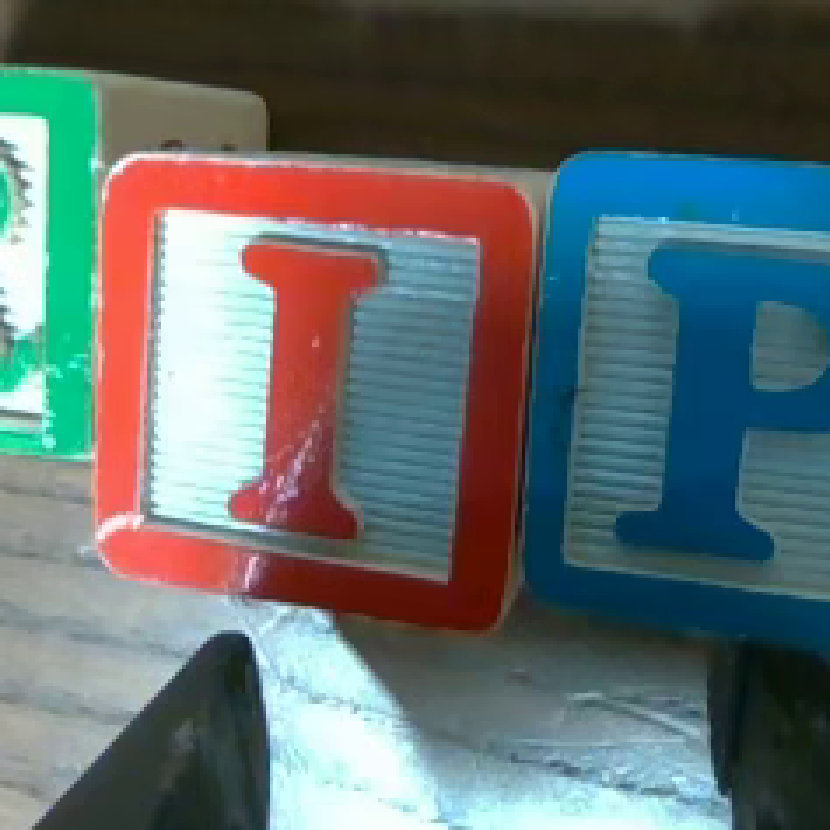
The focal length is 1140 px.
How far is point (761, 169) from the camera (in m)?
0.068
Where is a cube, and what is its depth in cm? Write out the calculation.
Location: (793, 309)
Opposite edges: (748, 635), (809, 166)
Size in pixels = √((809 - 748)² + (635 - 166)²) = 473 px
Real size ≈ 2.9 cm
Distance from the camera = focal length · real size / size in pixels = 1140 · 2.9 / 473 = 7.0 cm
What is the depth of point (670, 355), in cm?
7.0
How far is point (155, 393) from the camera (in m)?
0.079
